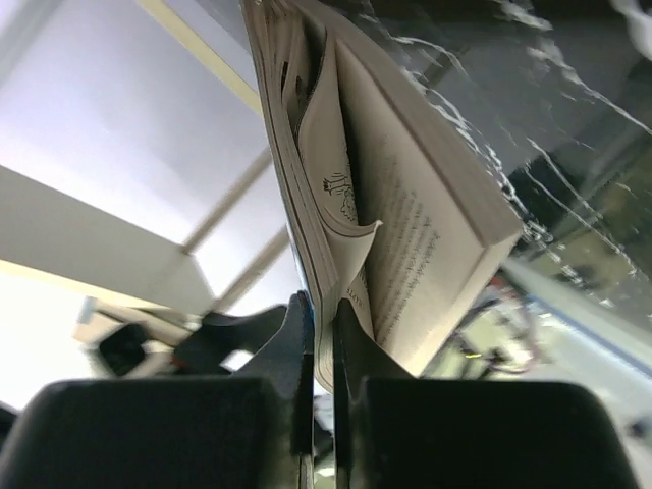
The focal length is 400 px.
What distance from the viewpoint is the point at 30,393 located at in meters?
0.874

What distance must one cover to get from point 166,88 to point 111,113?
114mm

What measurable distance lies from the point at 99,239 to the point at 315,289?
52.2 cm

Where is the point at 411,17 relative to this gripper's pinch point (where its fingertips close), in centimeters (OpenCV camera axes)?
(3.3, -10.7, 0.1)

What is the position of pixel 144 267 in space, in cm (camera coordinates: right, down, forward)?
(-26.6, 2.7, 56.9)

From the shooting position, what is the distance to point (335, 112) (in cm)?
14.0

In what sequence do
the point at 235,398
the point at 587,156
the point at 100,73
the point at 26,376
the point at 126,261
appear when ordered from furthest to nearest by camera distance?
1. the point at 26,376
2. the point at 100,73
3. the point at 126,261
4. the point at 587,156
5. the point at 235,398

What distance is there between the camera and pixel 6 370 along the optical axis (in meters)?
0.852

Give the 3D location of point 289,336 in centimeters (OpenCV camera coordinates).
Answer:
(-1.0, 2.2, 10.0)

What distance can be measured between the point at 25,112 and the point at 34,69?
7.8 cm

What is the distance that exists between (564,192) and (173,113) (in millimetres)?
745

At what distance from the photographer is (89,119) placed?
2.421 ft

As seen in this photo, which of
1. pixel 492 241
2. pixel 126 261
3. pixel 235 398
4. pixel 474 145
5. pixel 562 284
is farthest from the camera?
pixel 126 261

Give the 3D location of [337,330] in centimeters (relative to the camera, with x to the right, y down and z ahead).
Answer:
(0.2, 2.2, 10.6)

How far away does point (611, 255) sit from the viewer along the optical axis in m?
0.184

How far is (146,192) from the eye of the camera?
0.785 metres

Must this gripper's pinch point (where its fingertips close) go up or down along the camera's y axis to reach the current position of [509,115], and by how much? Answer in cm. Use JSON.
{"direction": "up", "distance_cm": 7.1}

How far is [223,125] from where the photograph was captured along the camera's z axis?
2.530ft

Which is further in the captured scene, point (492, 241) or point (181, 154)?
point (181, 154)

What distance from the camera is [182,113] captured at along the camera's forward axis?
756 mm

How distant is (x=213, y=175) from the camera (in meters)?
0.793

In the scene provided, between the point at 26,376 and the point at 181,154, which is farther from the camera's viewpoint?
the point at 26,376

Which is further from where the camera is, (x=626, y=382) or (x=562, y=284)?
(x=626, y=382)

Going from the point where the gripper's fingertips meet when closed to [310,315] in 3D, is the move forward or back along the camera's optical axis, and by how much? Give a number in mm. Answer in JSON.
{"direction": "back", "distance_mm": 34}

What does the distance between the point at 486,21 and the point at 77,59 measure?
824 millimetres

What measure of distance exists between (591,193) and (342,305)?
10.7cm

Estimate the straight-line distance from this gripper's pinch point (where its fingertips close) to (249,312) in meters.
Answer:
0.755
